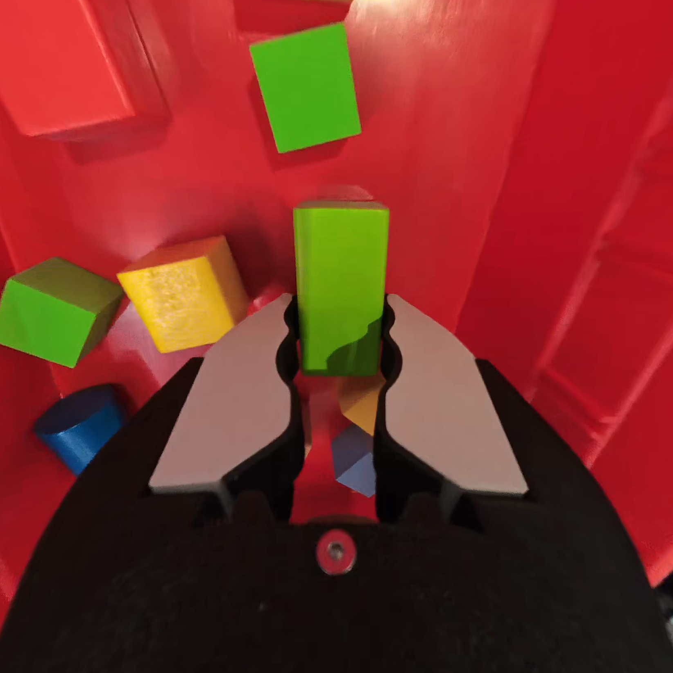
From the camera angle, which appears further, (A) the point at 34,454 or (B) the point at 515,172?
(A) the point at 34,454

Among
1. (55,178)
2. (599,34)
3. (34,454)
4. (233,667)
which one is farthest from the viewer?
(34,454)

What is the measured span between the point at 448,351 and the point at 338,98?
0.078 m

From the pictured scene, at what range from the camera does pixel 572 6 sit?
0.319ft

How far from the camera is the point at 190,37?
9.8cm

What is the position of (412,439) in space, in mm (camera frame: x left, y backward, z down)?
(-16, -71, 22)

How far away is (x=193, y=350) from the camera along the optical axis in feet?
0.502

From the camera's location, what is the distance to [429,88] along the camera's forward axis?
11.1 cm

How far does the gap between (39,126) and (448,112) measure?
0.123 metres

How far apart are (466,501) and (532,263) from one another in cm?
9.0

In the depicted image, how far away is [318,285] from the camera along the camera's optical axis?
0.108 meters

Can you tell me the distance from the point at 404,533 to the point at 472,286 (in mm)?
123

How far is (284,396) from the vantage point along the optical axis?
0.082 metres

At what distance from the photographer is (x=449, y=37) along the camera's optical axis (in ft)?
0.343

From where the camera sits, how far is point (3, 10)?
0.070 meters

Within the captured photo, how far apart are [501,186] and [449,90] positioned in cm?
4.1

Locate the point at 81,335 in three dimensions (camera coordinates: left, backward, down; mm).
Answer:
(89, -116, -1)

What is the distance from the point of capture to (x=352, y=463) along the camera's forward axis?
0.169 meters

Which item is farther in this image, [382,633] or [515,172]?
[515,172]

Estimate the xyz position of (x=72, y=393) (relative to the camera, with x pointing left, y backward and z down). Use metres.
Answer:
(0.120, -0.153, 0.025)

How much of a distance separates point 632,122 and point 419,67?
0.215 ft

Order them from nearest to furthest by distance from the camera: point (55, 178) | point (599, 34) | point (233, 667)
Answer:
1. point (233, 667)
2. point (599, 34)
3. point (55, 178)

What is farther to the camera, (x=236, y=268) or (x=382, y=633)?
(x=236, y=268)
